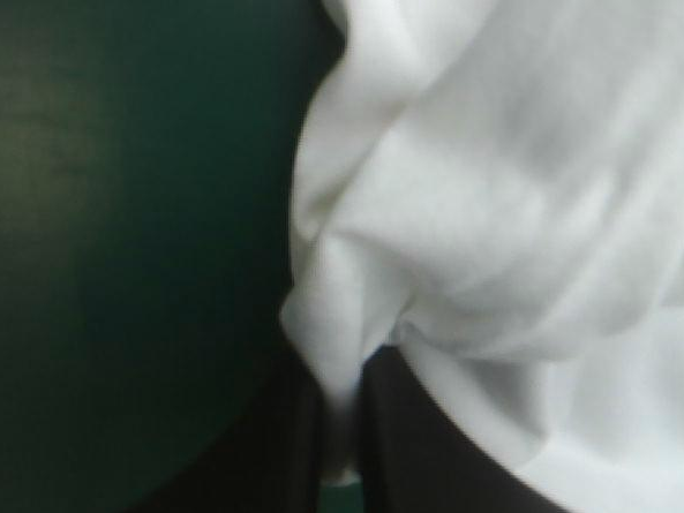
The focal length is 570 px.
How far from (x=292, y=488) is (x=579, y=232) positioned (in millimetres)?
72

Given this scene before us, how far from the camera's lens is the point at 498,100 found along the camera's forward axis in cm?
10.1

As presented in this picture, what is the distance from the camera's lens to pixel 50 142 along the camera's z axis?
10.7cm

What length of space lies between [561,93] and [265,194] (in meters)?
0.06

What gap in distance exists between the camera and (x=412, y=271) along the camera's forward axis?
0.335ft

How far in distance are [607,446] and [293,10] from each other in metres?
0.11

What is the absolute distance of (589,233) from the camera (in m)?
0.11

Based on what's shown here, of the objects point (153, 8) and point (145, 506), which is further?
point (153, 8)

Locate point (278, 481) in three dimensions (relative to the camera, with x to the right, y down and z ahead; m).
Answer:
(-0.007, 0.026, 0.068)

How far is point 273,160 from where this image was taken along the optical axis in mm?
111

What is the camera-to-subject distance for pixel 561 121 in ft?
0.34

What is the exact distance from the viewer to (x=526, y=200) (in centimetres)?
10.5

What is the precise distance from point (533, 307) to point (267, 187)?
0.06 meters

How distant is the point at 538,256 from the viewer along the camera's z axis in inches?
4.17

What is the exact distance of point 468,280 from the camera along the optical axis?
4.06 inches

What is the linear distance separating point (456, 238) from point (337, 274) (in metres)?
0.02

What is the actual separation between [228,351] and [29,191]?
2.01 inches

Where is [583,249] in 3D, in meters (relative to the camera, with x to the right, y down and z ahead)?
(0.045, -0.001, 0.108)

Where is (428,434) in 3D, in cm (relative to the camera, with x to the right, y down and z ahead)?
(1.2, 2.4, 8.0)

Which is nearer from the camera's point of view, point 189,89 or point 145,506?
point 145,506
